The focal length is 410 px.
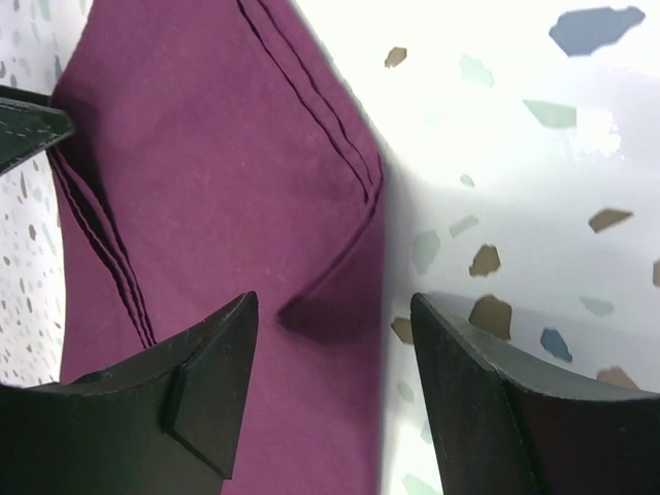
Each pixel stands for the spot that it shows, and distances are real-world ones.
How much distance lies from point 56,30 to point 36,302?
29.1 centimetres

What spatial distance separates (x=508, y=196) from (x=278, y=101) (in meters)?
0.10

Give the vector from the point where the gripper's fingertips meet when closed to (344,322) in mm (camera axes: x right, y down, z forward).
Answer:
(4, 11, 21)

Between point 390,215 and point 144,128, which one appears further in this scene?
point 144,128

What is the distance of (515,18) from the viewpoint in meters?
0.11

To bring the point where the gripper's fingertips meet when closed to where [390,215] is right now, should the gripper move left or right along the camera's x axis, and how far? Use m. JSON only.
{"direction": "right", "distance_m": 0.020}

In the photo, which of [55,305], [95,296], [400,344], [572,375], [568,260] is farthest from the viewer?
[55,305]

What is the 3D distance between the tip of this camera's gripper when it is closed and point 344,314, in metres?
0.02

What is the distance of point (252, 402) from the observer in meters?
0.23

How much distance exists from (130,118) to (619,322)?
254 mm

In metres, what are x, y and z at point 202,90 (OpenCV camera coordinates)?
(-0.064, -0.077, 0.191)

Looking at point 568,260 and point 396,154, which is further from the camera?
point 396,154

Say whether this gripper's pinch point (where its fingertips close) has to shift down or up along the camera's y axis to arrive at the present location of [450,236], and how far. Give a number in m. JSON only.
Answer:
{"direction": "up", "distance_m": 0.024}

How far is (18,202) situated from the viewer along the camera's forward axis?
1.263 feet

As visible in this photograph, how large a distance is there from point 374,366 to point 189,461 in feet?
0.32

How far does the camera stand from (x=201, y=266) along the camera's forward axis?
22.7 centimetres

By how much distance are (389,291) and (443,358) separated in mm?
55

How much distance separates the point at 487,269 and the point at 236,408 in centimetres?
8.9

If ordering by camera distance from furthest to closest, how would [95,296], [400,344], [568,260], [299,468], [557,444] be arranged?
[95,296] → [299,468] → [400,344] → [568,260] → [557,444]

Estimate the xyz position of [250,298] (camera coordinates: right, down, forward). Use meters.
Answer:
(-0.030, 0.015, 0.138)

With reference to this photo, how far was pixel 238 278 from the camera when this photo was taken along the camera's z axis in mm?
209

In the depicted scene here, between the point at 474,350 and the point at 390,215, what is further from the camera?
the point at 390,215

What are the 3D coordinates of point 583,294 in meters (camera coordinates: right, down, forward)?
(0.072, 0.012, 0.118)

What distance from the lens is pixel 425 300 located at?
0.436ft

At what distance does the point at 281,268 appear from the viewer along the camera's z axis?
0.616 feet

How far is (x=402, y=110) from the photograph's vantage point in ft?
0.45

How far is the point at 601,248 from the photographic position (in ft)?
0.37
